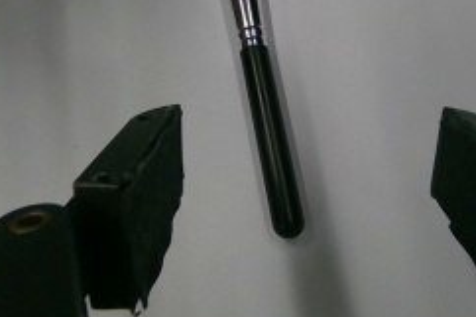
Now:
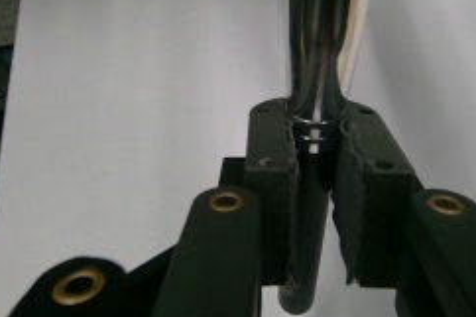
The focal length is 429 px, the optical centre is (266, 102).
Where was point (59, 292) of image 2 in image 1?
on the gripper
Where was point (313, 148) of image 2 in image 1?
moved
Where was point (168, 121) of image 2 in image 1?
out of view
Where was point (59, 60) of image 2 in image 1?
out of view
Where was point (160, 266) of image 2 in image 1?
on the gripper
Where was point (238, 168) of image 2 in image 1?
on the gripper
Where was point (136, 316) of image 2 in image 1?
on the gripper
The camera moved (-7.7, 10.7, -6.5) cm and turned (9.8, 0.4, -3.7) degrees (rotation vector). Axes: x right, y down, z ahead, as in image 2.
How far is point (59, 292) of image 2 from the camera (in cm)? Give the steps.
Same point in image 1: it moves with the camera, so can't triangulate
Depth by eye ≈ 5.3 cm
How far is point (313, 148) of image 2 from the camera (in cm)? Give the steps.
Same point in image 1: it moved, so can't triangulate
Depth by eye ≈ 8.9 cm
